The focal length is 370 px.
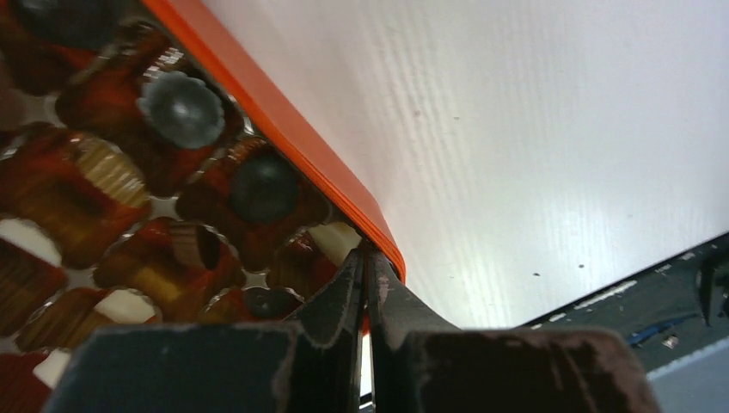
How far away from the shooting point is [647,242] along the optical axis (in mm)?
249

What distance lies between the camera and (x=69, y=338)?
0.16 metres

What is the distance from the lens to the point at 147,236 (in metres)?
0.16

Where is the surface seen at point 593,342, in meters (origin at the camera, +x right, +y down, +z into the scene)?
(0.020, 0.012, 0.033)

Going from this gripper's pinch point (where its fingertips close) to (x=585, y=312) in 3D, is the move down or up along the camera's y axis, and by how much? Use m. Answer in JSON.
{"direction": "down", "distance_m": 0.057}

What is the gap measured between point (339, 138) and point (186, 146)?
0.215ft

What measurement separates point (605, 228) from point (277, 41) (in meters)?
0.22

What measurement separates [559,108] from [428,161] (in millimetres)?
73

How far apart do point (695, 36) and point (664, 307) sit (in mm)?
196

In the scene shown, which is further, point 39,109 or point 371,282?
point 39,109

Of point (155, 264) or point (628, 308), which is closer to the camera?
point (155, 264)

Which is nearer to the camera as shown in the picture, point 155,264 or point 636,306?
point 155,264

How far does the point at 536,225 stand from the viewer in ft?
0.73

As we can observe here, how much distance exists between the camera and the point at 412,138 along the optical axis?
0.599 feet

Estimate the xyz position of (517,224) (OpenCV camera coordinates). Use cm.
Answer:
(8.7, 1.0, 21.9)

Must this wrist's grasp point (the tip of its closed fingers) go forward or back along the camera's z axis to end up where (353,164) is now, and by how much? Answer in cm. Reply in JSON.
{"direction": "forward", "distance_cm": 3.3}

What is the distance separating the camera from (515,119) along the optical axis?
0.619 feet

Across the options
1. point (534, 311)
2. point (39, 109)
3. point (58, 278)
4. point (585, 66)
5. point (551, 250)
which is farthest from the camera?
point (534, 311)

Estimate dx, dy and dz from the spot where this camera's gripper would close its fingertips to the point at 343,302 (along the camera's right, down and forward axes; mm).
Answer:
(-5, 4, -60)

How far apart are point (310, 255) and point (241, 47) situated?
92 mm

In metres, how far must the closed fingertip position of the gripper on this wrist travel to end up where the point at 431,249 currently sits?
0.08

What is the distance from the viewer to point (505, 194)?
20.8cm

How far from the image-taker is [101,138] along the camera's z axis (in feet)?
0.45

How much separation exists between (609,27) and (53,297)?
10.91 inches

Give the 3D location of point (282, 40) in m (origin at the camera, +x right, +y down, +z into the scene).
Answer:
(-0.036, -0.069, 0.152)

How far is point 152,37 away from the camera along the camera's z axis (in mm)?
131

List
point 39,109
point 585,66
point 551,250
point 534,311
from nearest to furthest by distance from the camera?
point 39,109, point 585,66, point 551,250, point 534,311
